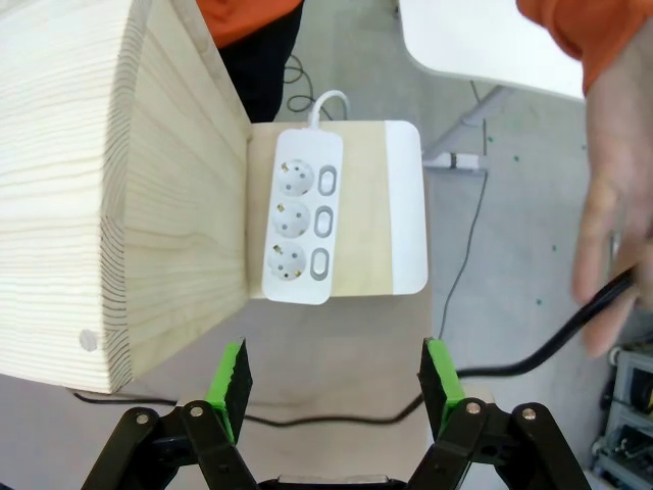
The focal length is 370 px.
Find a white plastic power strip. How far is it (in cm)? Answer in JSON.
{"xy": [307, 178], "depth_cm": 36.8}
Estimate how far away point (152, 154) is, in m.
0.153
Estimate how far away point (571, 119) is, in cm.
144.6
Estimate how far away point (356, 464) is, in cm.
45.1
